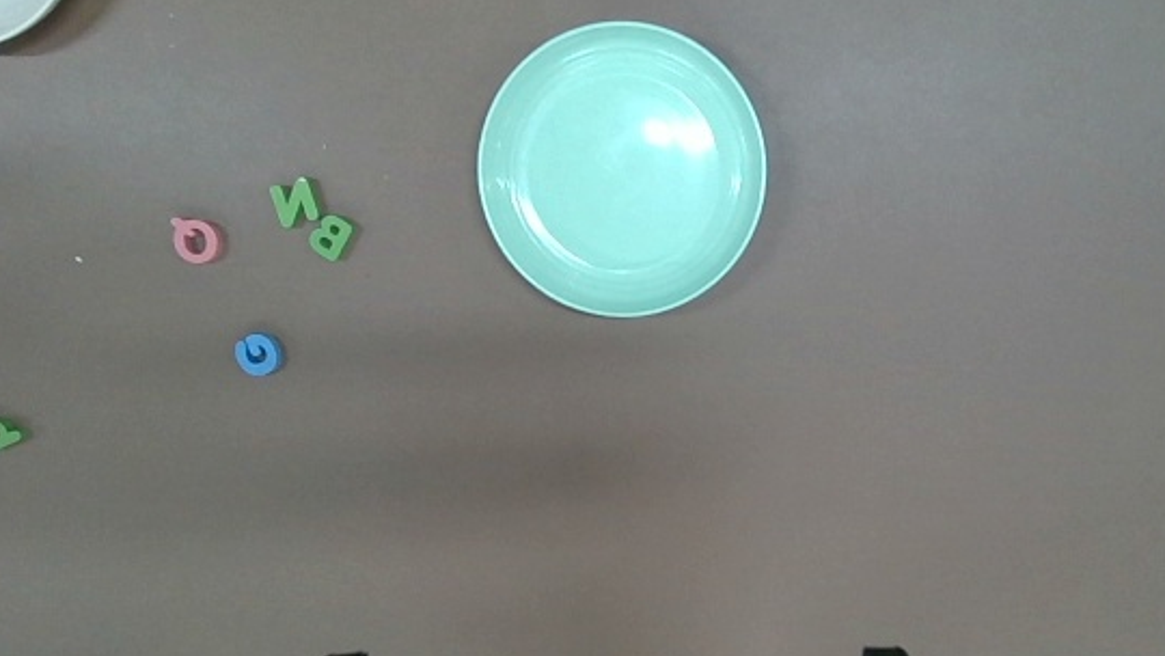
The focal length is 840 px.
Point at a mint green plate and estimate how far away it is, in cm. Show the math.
Pixel: (620, 143)
Endpoints: (622, 22), (622, 316)
Span in the image = 316 − 22 = 294 px
Actual span ≈ 19.7 cm
Distance from the camera = focal length × actual span ÷ span in the image = 840 × 19.7 ÷ 294 = 56.3 cm
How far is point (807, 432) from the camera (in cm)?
62.4
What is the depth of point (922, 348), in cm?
60.8
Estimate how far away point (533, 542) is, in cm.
65.1
